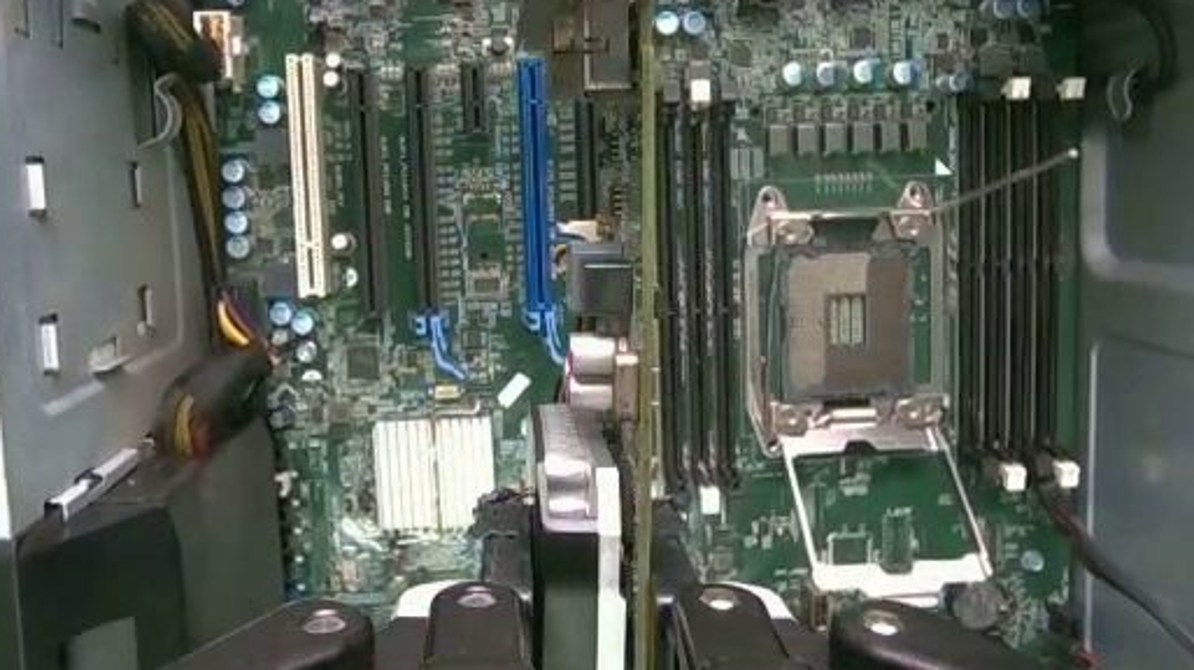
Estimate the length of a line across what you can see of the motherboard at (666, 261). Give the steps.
Actual span ≈ 31.8 cm
Edge pixels: (229, 261), (1074, 261)
Span in the image = 1074 − 229 = 845 px
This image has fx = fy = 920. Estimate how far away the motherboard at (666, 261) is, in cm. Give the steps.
Distance from the camera = focal length × actual span / span in the image = 920 × 31.8 / 845 = 34.6 cm
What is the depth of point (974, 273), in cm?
34.3
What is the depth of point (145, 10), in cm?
26.4
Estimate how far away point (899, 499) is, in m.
0.352
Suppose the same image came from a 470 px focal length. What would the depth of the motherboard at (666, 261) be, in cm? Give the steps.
Distance from the camera = focal length × actual span / span in the image = 470 × 31.8 / 845 = 17.7 cm
